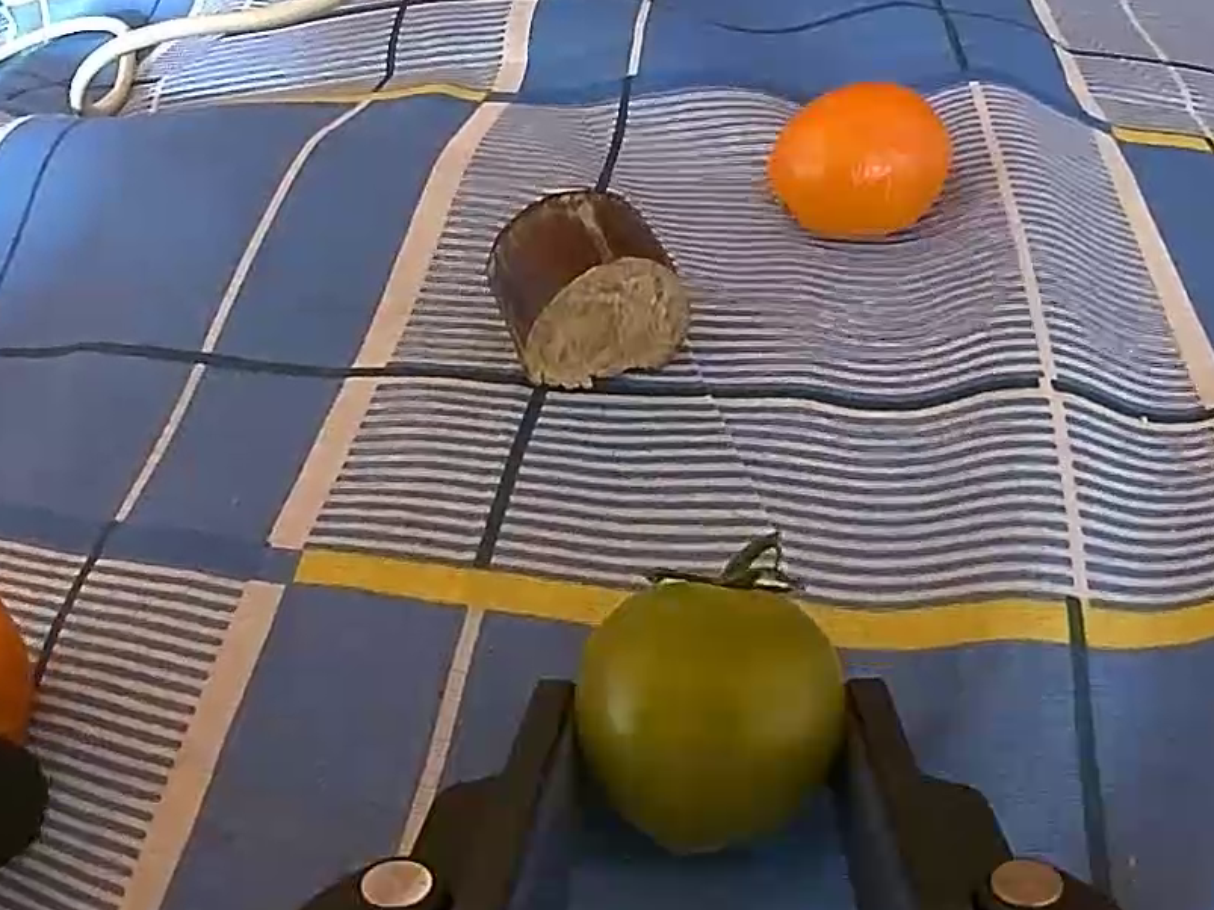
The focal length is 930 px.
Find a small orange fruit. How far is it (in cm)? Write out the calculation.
Location: (857, 165)
Edges: (770, 160), (950, 160)
Apparent size = 950 - 770 = 180 px
Physical size ≈ 3.8 cm
Depth = focal length × physical size / apparent size = 930 × 3.8 / 180 = 19.6 cm
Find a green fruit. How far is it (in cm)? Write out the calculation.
Location: (706, 690)
Edges: (652, 589), (774, 827)
Apparent size = √((774 - 652)² + (827 - 589)²) = 267 px
Physical size ≈ 3.2 cm
Depth = focal length × physical size / apparent size = 930 × 3.2 / 267 = 11.1 cm
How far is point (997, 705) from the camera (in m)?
0.124
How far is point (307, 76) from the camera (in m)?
0.257
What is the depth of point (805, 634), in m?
0.108
